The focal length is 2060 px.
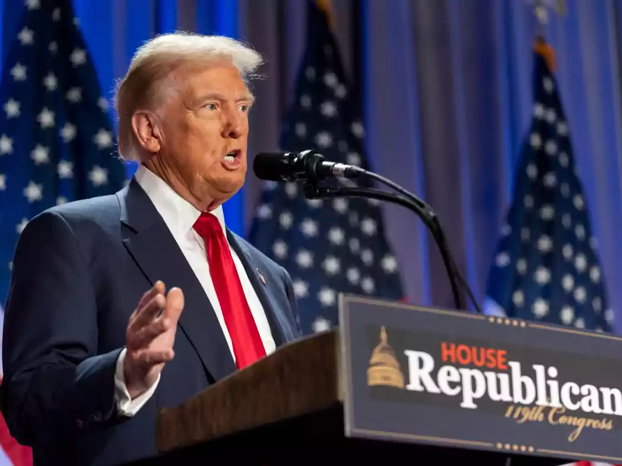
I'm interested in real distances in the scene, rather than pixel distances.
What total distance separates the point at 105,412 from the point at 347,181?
5.32 metres

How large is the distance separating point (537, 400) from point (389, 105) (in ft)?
19.7

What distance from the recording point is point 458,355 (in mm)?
2498

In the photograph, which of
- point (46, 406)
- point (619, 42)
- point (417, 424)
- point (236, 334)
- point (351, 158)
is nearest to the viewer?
point (417, 424)

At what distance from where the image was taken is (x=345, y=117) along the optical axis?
27.3 ft

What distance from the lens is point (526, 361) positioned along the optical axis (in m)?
2.61

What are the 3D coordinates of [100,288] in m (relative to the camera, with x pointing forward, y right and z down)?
(3.60, -0.37, 0.10)

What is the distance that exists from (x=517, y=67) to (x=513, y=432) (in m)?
6.80

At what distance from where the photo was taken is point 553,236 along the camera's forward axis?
901cm

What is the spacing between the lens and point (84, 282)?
3.54 meters

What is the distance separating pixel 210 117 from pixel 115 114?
287 centimetres

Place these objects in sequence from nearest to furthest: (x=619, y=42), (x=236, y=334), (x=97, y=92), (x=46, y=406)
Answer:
(x=46, y=406)
(x=236, y=334)
(x=97, y=92)
(x=619, y=42)

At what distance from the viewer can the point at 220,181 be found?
168 inches

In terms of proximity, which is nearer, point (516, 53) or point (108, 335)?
point (108, 335)

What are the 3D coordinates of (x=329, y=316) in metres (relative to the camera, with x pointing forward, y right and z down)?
(7.55, 0.07, 0.31)

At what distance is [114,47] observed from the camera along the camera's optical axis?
7.12 metres

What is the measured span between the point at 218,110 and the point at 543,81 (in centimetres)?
514

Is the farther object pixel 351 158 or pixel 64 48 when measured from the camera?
pixel 351 158

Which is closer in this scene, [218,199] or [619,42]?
[218,199]

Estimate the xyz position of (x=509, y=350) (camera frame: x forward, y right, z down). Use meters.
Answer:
(2.59, 0.25, 0.15)

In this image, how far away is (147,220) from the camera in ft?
12.9

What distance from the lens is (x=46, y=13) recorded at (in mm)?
6939

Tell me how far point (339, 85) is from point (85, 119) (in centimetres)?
172
